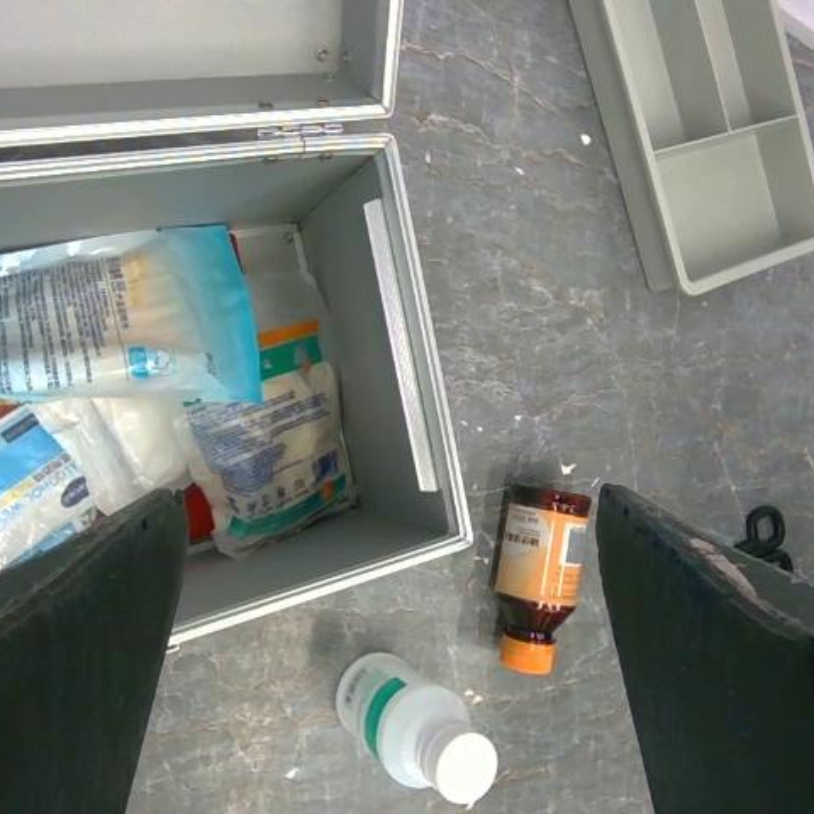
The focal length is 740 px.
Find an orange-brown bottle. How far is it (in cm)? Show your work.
Position in the image: (543, 535)
Opposite edges: (522, 672), (552, 488)
Size in pixels = √((552 − 522)² + (672 − 488)²) = 186 px
Physical size ≈ 10.0 cm
Depth = focal length × physical size / size in pixels = 740 × 10.0 / 186 = 39.8 cm
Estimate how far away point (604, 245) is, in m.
0.456
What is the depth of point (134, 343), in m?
0.288
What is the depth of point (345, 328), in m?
0.339
